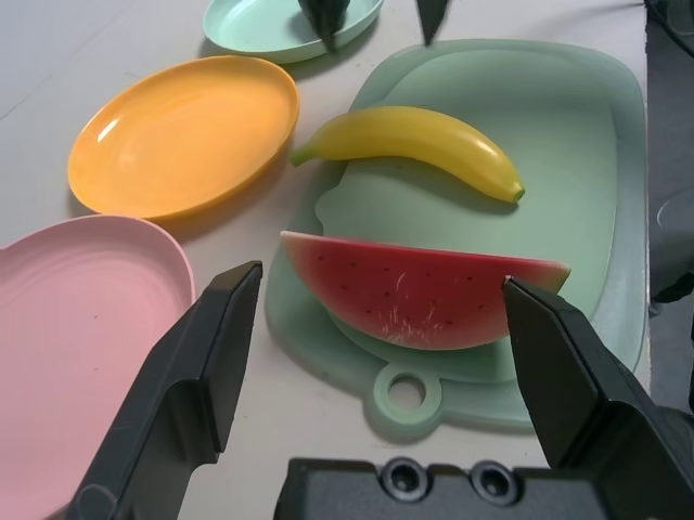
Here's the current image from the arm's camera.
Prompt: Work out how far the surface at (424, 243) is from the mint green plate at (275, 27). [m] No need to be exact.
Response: Approximately 0.34 m

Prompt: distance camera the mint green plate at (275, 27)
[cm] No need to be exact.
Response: Approximately 47 cm

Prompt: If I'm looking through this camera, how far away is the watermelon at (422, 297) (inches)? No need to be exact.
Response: Approximately 8 in

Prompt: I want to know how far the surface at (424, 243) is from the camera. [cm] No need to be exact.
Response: Approximately 27 cm

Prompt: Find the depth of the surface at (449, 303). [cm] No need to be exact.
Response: Approximately 19 cm

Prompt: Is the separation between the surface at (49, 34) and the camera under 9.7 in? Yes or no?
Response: No

